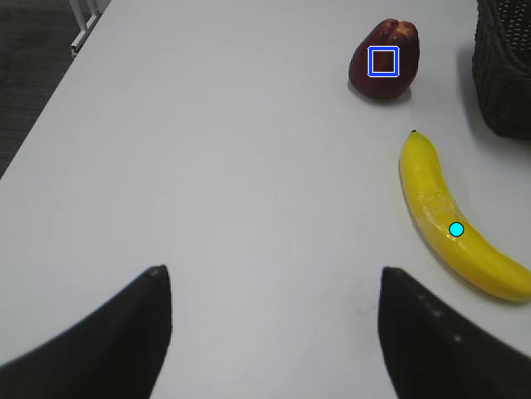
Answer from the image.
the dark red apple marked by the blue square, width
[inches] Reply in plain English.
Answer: To fit around the dark red apple marked by the blue square, the fingers should spread 2.8 inches.
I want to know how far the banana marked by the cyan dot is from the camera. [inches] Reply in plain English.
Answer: From the lens, the banana marked by the cyan dot is about 14.5 inches away.
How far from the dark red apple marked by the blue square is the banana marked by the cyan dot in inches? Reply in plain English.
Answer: The dark red apple marked by the blue square lies at a distance from the banana marked by the cyan dot of about 7.8 inches.
